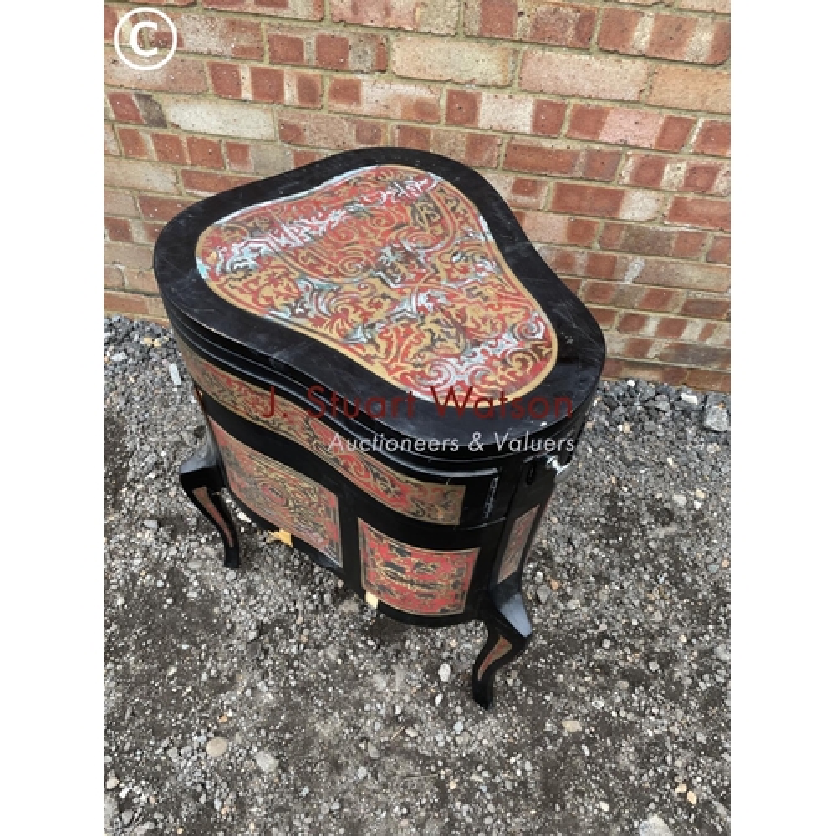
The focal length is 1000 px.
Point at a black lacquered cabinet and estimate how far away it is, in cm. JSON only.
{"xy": [385, 380], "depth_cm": 108.2}
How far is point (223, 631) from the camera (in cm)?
153.8
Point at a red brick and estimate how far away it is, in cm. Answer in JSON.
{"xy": [586, 76], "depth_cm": 146.6}
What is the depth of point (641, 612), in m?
1.59
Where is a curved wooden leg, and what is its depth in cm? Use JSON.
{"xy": [211, 499], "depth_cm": 145.8}
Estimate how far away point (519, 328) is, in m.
1.13
